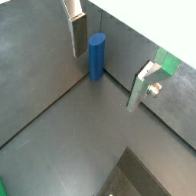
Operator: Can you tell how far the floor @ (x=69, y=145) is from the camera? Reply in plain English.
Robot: Looks like 0.289 metres.
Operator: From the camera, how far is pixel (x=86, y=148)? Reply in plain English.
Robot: It's roughly 0.287 metres from the lens.
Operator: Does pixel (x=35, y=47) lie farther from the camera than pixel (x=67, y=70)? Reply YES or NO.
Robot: NO
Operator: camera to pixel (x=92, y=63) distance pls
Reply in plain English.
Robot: 0.341 metres, roughly.
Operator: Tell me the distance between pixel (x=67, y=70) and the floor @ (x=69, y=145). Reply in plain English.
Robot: Close to 0.165 metres.
